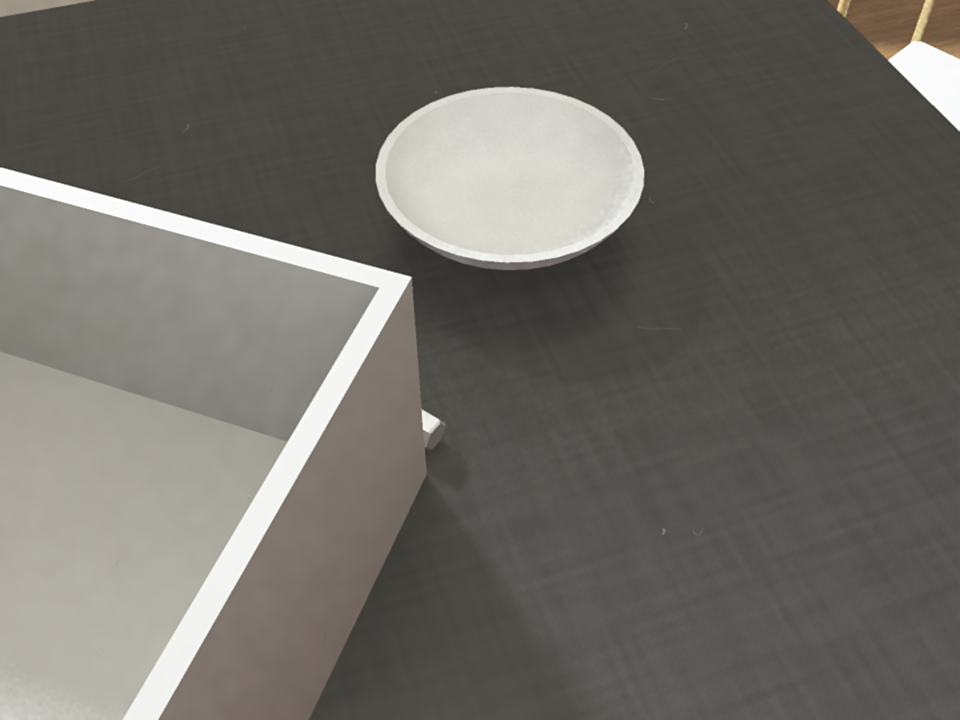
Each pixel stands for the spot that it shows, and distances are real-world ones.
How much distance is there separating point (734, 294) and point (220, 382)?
156 mm

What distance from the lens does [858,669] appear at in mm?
245

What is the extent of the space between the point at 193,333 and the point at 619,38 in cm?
23.0

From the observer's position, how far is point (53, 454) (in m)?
0.282

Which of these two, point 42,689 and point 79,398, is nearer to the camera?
point 42,689

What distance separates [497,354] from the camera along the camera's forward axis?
12.11 inches

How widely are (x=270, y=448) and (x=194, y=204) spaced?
4.27 inches

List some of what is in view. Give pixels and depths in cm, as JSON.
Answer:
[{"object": "bowl", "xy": [509, 177], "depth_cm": 35.2}]

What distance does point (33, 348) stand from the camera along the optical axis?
0.296m

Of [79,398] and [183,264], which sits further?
[79,398]

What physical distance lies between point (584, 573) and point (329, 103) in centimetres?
20.9

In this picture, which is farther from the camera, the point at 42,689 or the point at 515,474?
the point at 515,474

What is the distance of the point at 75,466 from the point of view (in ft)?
0.916

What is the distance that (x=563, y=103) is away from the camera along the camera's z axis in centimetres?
35.3

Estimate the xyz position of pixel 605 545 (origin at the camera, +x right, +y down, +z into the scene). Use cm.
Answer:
(3.2, 4.7, 26.7)

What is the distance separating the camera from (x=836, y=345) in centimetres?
30.9

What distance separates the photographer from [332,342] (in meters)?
0.242

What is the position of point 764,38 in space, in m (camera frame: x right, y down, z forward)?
(0.111, -0.126, 0.411)
